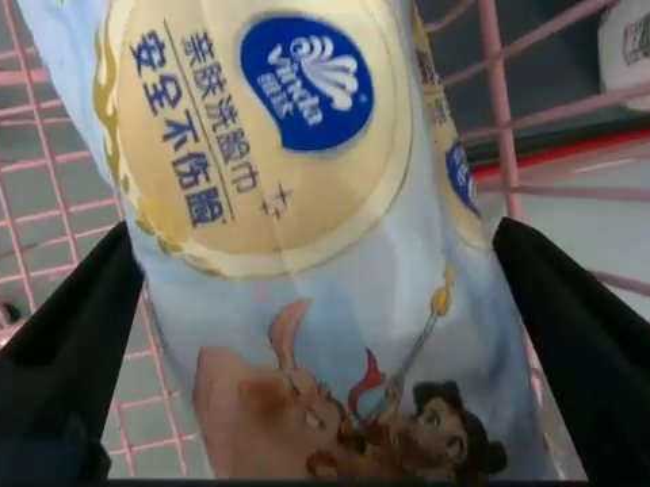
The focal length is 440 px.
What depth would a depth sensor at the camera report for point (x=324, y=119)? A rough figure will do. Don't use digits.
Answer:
eight centimetres
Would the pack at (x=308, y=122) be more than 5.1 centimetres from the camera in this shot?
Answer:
yes
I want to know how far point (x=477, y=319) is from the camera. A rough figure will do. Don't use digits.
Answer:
nine centimetres
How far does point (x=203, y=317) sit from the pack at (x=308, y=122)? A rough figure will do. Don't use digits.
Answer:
four centimetres
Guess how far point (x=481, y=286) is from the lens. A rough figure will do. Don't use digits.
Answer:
nine centimetres
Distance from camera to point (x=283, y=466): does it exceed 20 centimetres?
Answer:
no
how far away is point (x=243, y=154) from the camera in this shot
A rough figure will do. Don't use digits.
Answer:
eight centimetres
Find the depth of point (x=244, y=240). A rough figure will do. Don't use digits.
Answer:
eight centimetres
